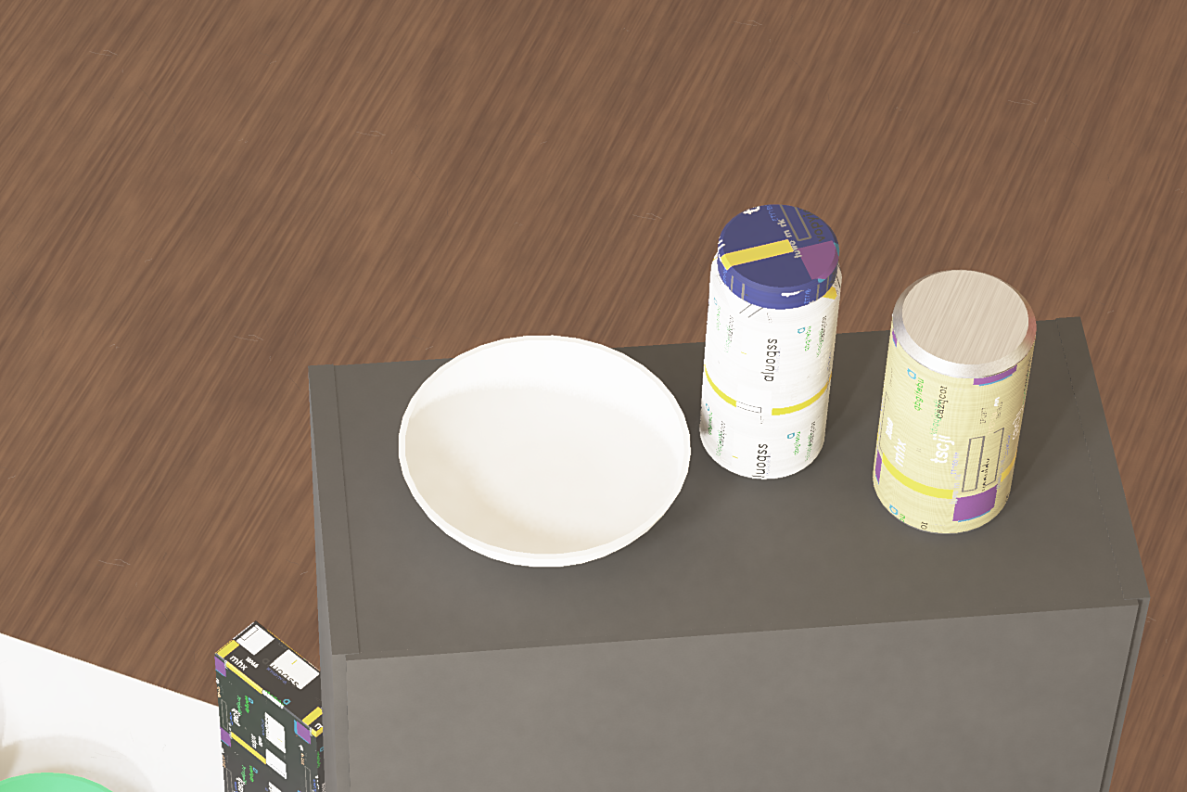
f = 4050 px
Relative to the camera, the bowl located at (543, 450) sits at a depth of 1.95 m.
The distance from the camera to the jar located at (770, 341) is 1.86 m.
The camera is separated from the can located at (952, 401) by 1.85 m.
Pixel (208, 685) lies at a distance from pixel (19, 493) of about 0.27 m.
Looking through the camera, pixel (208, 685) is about 3.43 m away.
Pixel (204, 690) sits 3.43 m from the camera.
